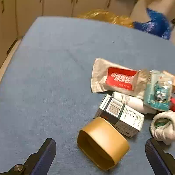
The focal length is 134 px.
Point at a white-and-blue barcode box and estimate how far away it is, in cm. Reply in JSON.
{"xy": [121, 116], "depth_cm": 21.0}
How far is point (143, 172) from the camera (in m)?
0.20
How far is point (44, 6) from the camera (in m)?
1.15
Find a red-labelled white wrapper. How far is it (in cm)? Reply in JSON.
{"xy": [117, 79], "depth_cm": 26.4}
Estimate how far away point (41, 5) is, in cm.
113.6
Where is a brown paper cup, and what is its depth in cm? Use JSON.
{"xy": [103, 146], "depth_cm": 14.6}
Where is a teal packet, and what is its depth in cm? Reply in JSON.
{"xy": [158, 92], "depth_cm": 24.5}
